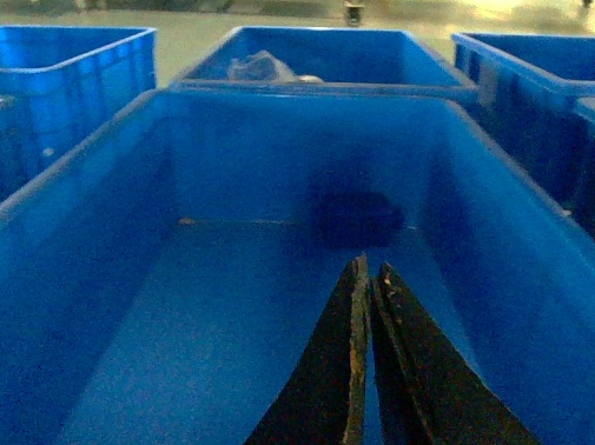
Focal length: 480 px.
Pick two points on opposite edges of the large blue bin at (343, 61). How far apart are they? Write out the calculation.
Actual span ≈ 34.7 cm
Edges: (208, 54), (453, 68)
Span in the image = √((453 - 208)² + (68 - 54)²) = 245 px
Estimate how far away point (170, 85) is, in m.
0.529
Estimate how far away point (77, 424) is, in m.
0.317
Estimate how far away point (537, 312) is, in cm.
27.7
